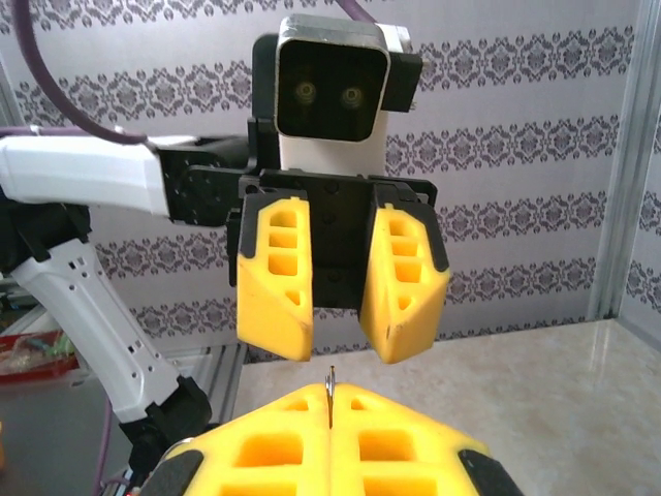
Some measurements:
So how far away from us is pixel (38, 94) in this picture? 624mm
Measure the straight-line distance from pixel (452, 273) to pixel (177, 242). 518mm
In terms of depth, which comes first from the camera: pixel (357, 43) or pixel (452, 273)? pixel (357, 43)
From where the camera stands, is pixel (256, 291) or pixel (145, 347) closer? pixel (256, 291)
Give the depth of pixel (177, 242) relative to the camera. 721mm
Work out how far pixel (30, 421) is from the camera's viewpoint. 647mm
